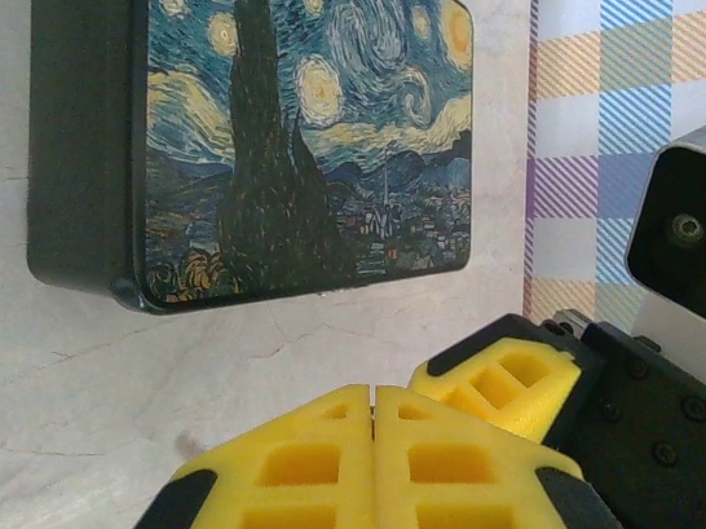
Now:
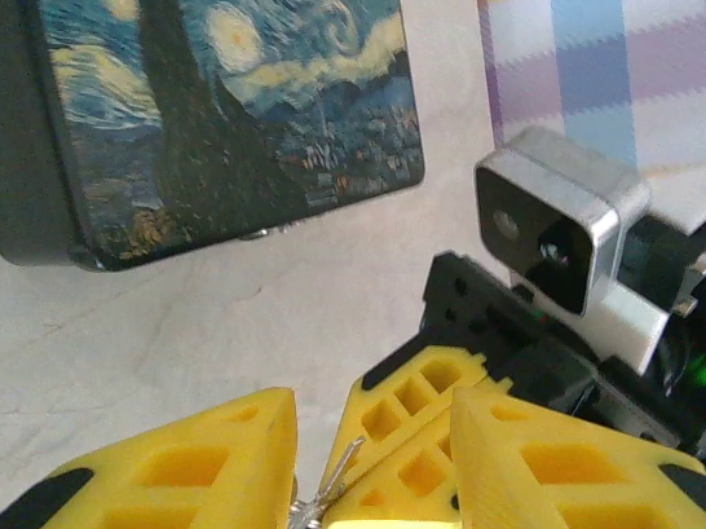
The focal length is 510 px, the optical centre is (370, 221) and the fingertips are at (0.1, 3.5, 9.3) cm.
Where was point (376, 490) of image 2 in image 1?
out of view
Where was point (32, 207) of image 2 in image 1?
[84, 229]
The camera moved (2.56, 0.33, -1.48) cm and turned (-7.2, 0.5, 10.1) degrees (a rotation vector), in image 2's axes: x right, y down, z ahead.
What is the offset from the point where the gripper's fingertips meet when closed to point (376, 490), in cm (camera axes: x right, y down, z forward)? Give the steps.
Match in image 1: out of view, so can't triangulate
Estimated depth ≈ 13.6 cm
Right of the camera = (x - centre x) · depth / focal length = (376 - 370) · 13.6 / 510 = 0.2 cm
Down from the camera = (y - centre y) · depth / focal length = (490 - 221) · 13.6 / 510 = 7.2 cm
From the fingertips = (right, down, depth) - fingertips = (0.2, 7.2, 13.6) - (0.1, 3.5, 9.3) = (0.1, 3.7, 4.3) cm
Between the fingers? no
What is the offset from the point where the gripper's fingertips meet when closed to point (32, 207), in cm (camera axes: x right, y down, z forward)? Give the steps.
Match in image 1: (84, 229)
Lens distortion: small
Without the rotation = (84, 229) rotated by (7.2, -0.5, -10.1) degrees = (78, 216)
Shift in x = 78 - 32 = 46 px
Pixels from centre = 78 - 370 = -292 px
Depth = (focal length · move right - pixels from centre · move ahead) / shift = (510 · 2.56 - (-292) · (-1.48)) / 46 = (1305.6 - 432.16) / 46 = 873.44 / 46 = 19.0 cm
Right of the camera = (x - centre x) · depth / focal length = (32 - 370) · 19.0 / 510 = -12.6 cm
Down from the camera = (y - centre y) · depth / focal length = (207 - 221) · 19.0 / 510 = -0.5 cm
From the fingertips = (right, down, depth) - fingertips = (-12.6, -0.5, 19.0) - (0.1, 3.5, 9.3) = (-12.7, -4.0, 9.7) cm
Between the fingers? no
